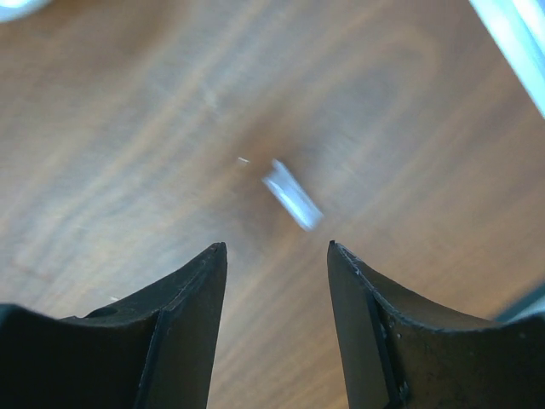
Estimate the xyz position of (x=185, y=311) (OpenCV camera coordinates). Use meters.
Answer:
(-0.024, 0.025, 0.084)

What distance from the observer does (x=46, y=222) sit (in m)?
0.21

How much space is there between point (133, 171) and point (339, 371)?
0.21 m

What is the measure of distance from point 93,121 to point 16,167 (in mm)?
55

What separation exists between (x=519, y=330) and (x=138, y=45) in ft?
0.66

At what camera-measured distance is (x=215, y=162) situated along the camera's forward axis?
20.1 cm

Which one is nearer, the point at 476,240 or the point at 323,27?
the point at 323,27

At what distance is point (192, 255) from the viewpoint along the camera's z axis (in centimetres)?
21.9

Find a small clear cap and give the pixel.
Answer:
[292,196]

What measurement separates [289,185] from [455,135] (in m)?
0.11

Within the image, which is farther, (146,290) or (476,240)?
(476,240)

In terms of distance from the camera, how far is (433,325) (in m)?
0.06

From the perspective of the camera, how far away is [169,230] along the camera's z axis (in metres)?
0.21

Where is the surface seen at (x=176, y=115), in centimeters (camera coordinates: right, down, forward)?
(-5.9, -5.4, 19.1)

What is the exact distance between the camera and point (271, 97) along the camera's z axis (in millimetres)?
191

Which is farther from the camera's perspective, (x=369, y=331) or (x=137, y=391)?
(x=369, y=331)

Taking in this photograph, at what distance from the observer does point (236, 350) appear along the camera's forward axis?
0.24 m

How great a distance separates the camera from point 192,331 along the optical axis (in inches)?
3.57
